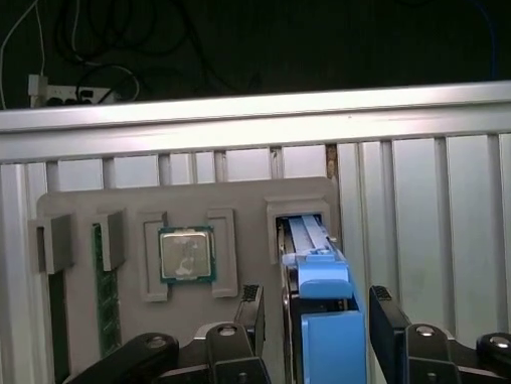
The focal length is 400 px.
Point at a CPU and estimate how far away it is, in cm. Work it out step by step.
Location: (186, 255)
Endpoints: (159, 255), (214, 253)
Apparent size = √((214 − 159)² + (255 − 253)²) = 55 px
Physical size ≈ 3.6 cm
Distance from the camera = focal length × physical size / apparent size = 400 × 3.6 / 55 = 26.2 cm
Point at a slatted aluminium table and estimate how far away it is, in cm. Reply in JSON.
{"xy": [457, 204], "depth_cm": 28.9}
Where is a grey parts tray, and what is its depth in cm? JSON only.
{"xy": [75, 204], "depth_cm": 27.1}
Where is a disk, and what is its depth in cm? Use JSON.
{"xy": [328, 344], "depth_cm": 12.7}
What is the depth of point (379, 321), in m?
0.13
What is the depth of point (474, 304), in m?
0.29
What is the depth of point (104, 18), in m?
1.10
